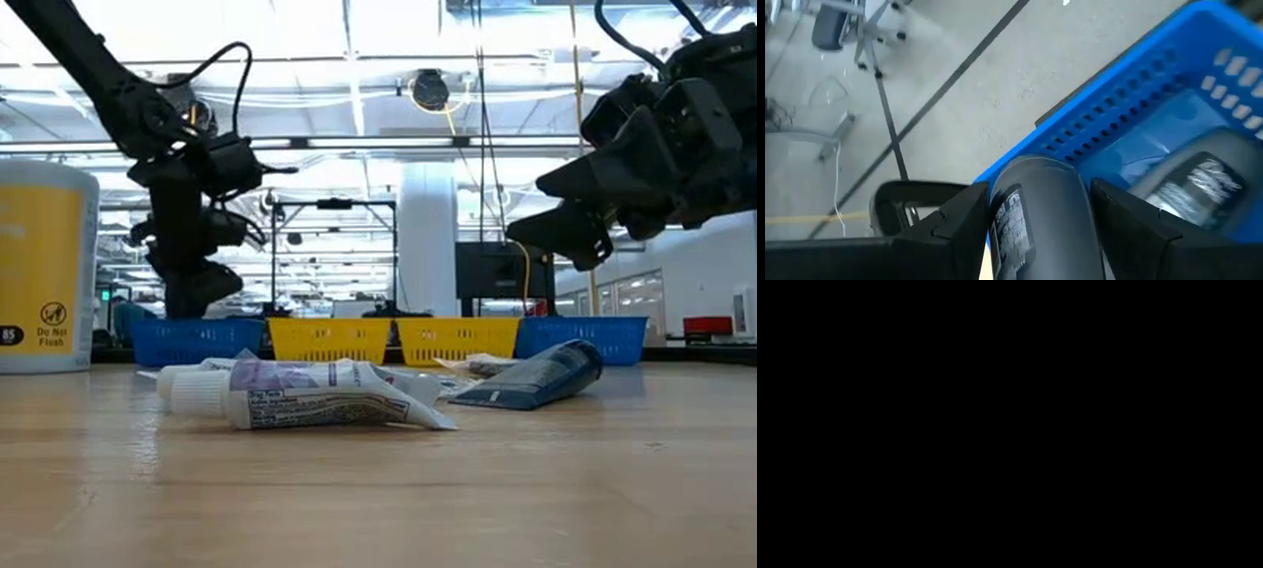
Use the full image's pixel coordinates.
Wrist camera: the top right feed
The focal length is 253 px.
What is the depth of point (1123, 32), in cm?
99.5
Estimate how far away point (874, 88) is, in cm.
214.5
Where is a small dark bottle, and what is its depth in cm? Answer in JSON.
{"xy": [1037, 210], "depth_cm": 8.5}
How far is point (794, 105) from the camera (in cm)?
317.2
